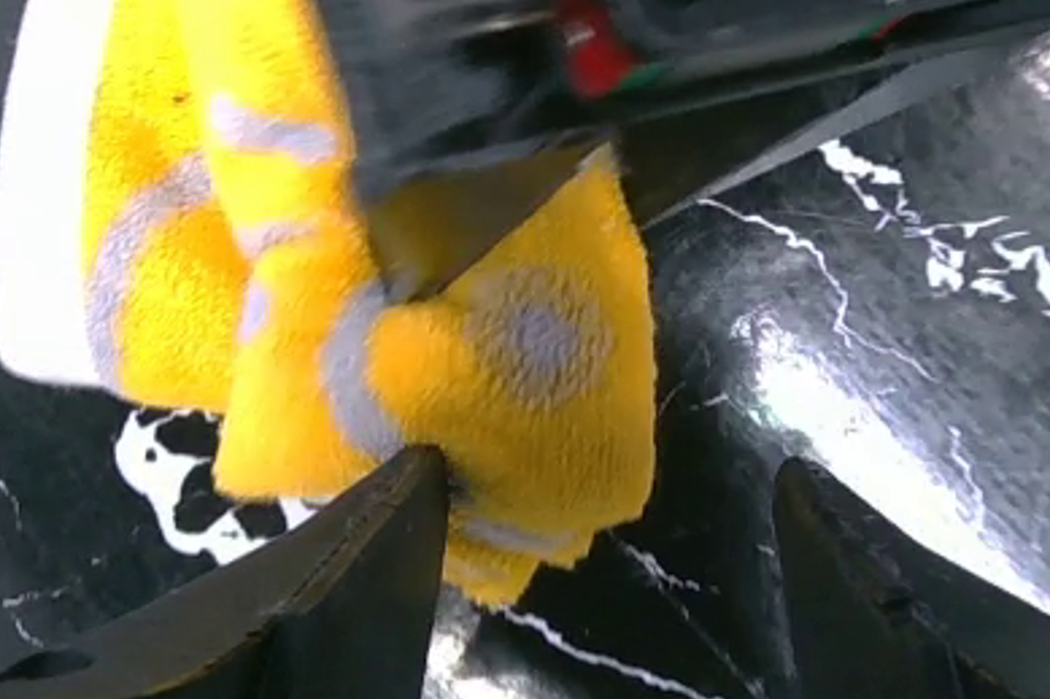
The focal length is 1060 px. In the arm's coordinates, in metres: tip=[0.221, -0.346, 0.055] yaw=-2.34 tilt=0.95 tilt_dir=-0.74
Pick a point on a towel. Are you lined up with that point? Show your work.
Towel: at (179, 252)
Spot straight below the gripper: (612, 490)
Error right in the picture ≈ -0.074 m
Error up in the picture ≈ 0.037 m
Picture right, in the arm's axes = (cos(yaw), sin(yaw)) = (cos(-2.34), sin(-2.34)) = (-0.696, -0.718)
Picture up, in the arm's axes = (-sin(yaw), cos(yaw)) = (0.718, -0.696)
Move = error right · picture right + error up · picture up = -0.074 · (-0.696, -0.718) + 0.037 · (0.718, -0.696) = (0.078, 0.027) m
New position = tip + move = (0.221, -0.346) + (0.078, 0.027) = (0.299, -0.319) m
Length of the move = √(0.078² + 0.027²) = 0.083 m
Lined up (within 0.02 m)? 0.083 ≥ 0.02, so no
